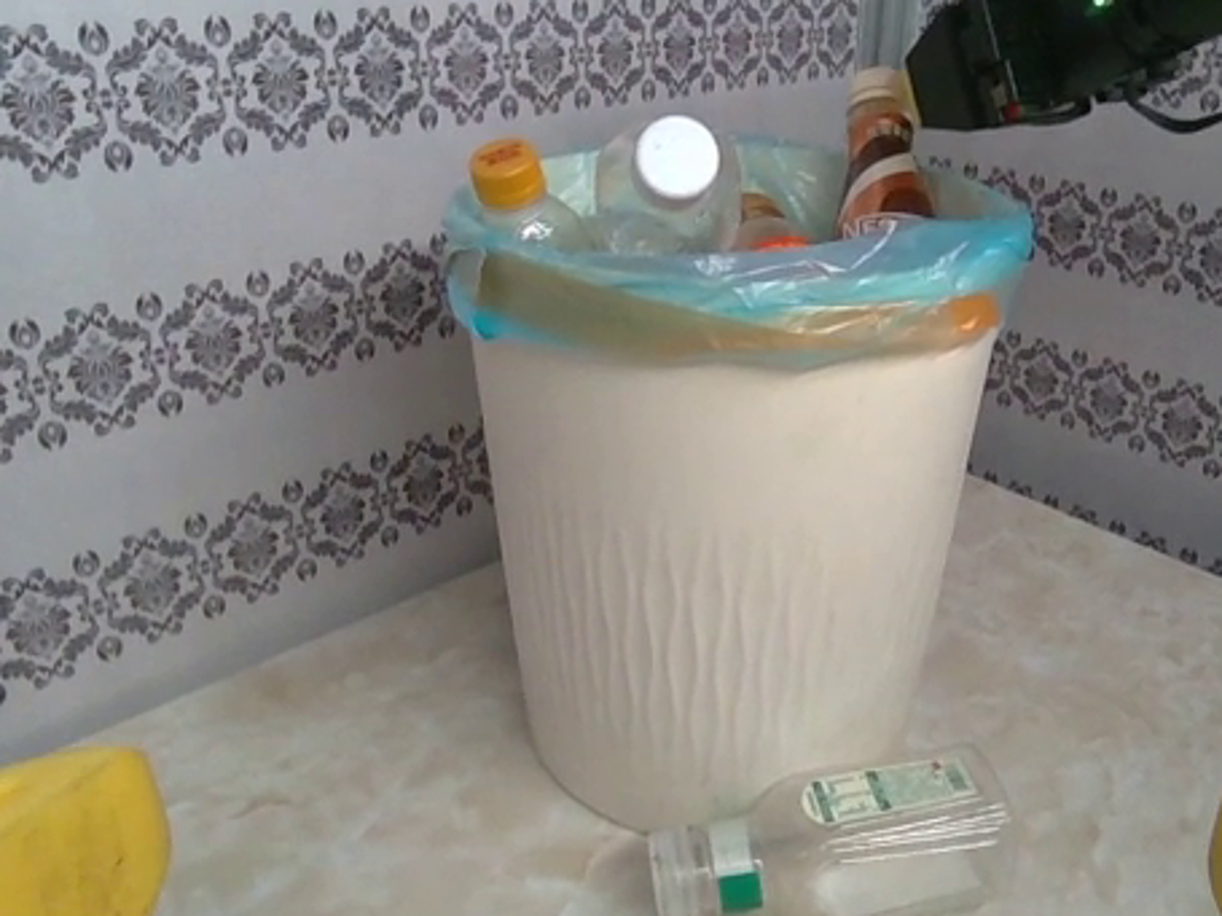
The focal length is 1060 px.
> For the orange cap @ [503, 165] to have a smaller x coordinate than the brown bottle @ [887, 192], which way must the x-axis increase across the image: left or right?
Right.
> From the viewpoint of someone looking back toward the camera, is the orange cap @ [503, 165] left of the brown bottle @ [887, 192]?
No.
